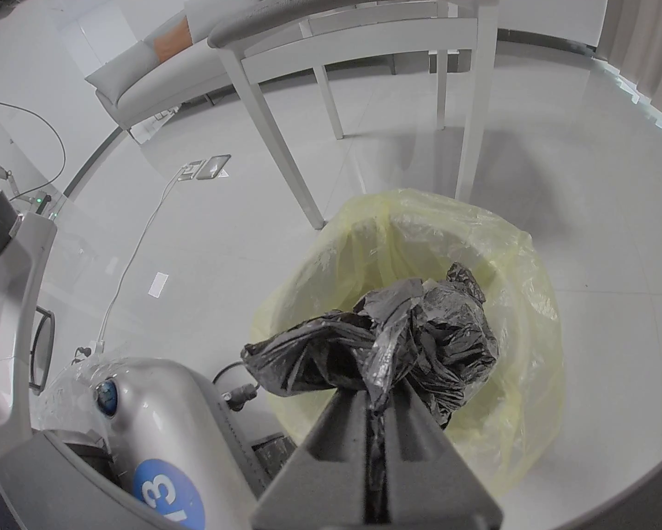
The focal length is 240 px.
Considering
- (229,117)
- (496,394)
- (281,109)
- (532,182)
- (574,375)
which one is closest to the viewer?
(496,394)

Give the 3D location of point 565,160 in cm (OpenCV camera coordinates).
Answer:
(66.0, -29.3, 43.8)

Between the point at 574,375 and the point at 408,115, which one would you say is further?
the point at 408,115

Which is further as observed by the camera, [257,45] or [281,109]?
[281,109]

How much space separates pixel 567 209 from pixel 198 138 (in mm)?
1609

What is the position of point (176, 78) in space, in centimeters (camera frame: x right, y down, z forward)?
(-103.0, -112.6, 113.6)

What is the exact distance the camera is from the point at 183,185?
0.928m

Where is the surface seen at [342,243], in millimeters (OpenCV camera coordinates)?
(11, -22, 242)

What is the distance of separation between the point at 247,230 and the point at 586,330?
0.824 meters

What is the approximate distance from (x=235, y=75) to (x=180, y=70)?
1457 mm

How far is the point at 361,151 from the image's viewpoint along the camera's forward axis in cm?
67.4

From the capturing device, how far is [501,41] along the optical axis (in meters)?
0.933

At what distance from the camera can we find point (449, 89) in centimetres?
73.6

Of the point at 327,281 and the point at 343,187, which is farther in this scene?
the point at 343,187

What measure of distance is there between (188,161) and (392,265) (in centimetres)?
120.2

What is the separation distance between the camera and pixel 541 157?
46.9 centimetres

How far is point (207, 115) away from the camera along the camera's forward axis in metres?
1.309

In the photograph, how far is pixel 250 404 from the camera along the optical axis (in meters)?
0.441

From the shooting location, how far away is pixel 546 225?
0.392 m

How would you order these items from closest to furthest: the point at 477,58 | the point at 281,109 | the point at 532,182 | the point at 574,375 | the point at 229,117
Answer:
1. the point at 477,58
2. the point at 574,375
3. the point at 532,182
4. the point at 281,109
5. the point at 229,117

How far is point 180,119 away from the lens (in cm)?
151.4

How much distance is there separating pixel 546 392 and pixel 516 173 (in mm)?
578

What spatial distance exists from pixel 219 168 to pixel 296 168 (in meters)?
0.619
